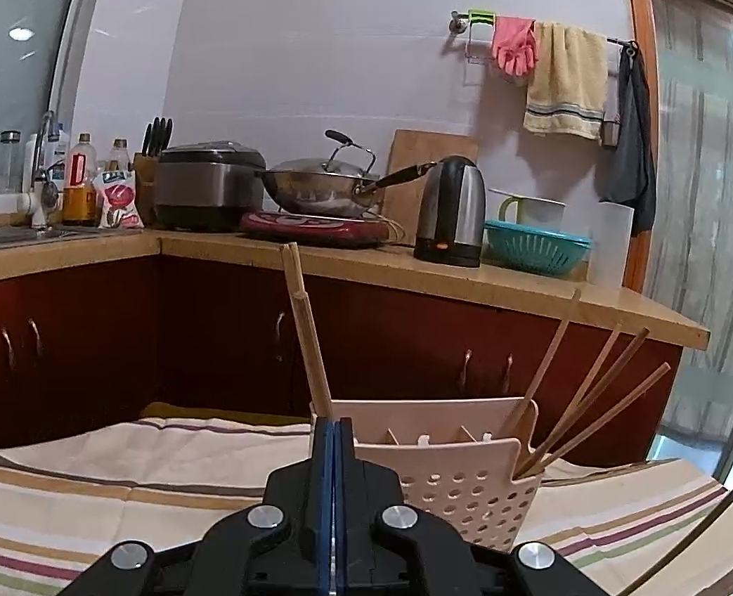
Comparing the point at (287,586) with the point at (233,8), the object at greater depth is the point at (233,8).
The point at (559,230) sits 1020 millimetres from the camera.
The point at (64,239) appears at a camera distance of 678 millimetres.
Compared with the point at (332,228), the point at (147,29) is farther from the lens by 363 millimetres.
